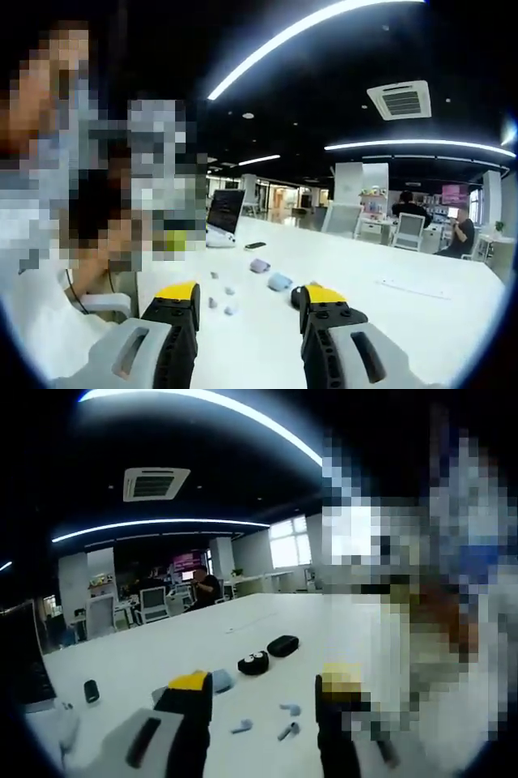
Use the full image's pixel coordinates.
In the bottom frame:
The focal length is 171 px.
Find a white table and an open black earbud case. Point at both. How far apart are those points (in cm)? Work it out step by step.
White table: pixel (186, 641), depth ~ 58.2 cm
Open black earbud case: pixel (253, 663), depth ~ 33.9 cm
Difference in the image plane ~ 27.0 cm
Depth difference = 58.2 - 33.9 = 24.3 cm
Distance = sqrt(difference in the image plane**2 + depth difference**2) = sqrt(27.0**2 + 24.3**2) = 36.3 cm
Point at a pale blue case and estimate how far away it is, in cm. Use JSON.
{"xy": [220, 680], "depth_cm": 29.5}
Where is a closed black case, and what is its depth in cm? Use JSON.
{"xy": [282, 645], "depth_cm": 40.9}
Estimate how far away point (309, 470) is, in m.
2.514
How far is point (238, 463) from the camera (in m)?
2.083
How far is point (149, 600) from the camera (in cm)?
219.2
